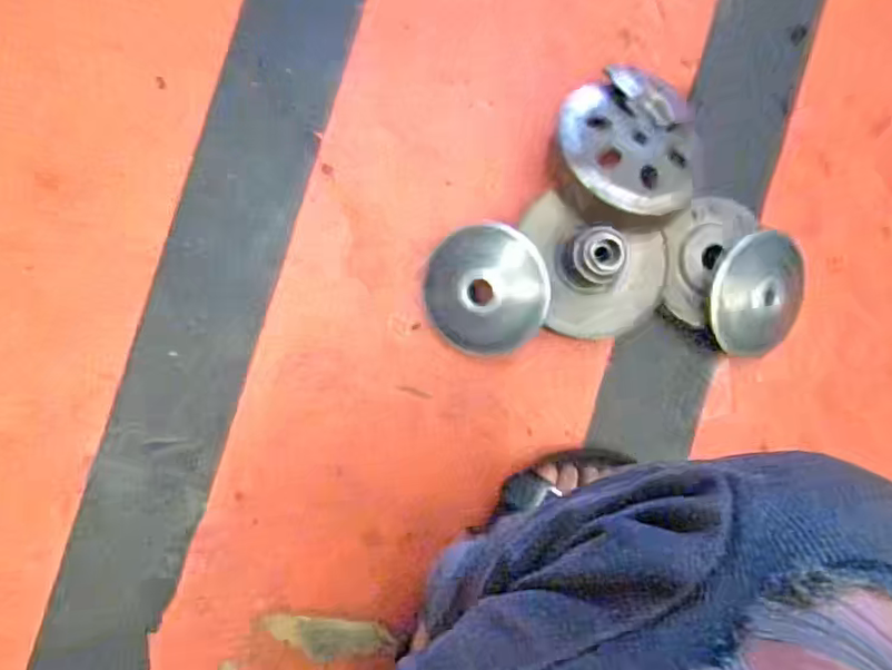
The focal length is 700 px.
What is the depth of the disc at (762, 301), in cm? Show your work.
Edges: (757, 230), (757, 357)
True size ~ 11.1 cm
Apparent size = 357 - 230 = 127 px
Distance from the camera = focal length * true size / apparent size = 700 * 11.1 / 127 = 61.2 cm
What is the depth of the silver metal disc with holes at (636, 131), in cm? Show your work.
Edges: (627, 66), (627, 214)
True size ~ 12.3 cm
Apparent size = 214 - 66 = 148 px
Distance from the camera = focal length * true size / apparent size = 700 * 12.3 / 148 = 58.2 cm
